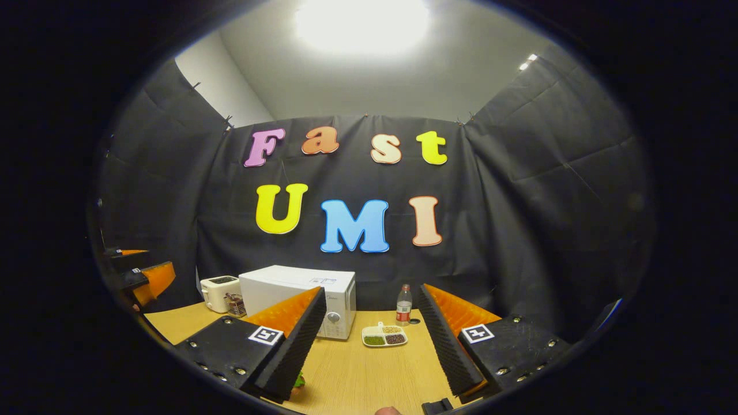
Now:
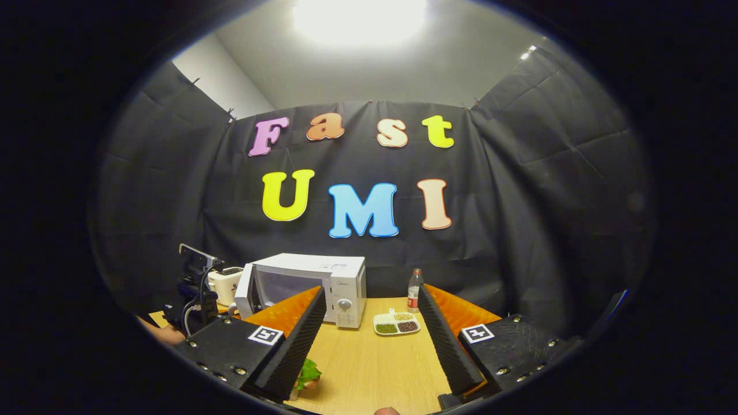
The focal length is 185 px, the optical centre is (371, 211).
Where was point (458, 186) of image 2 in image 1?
[450, 203]
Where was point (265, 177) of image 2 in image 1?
[259, 189]
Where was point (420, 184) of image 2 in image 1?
[411, 201]
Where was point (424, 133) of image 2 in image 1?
[417, 149]
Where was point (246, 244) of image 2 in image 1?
[239, 254]
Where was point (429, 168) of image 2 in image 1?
[421, 184]
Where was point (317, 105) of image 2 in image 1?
[313, 118]
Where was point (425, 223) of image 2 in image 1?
[416, 240]
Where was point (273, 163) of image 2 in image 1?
[267, 175]
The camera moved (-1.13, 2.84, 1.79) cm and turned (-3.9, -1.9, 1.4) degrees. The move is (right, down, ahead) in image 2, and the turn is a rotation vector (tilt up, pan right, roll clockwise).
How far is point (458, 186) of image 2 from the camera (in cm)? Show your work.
Same point in image 1: (450, 203)
Lens distortion: too large to triangulate
Depth ~ 97.0 cm
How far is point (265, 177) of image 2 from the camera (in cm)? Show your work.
Same point in image 1: (259, 189)
Lens distortion: too large to triangulate
Depth ~ 95.7 cm
